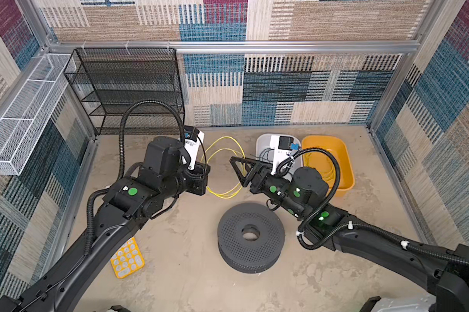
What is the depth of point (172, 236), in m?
0.934
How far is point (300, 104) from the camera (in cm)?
121.8
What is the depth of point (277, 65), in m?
1.072
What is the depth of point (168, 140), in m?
0.568
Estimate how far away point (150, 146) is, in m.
0.530
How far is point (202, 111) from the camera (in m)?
1.214
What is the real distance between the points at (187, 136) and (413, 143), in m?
0.853
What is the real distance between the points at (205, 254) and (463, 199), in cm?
74.9
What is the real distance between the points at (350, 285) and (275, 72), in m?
0.746
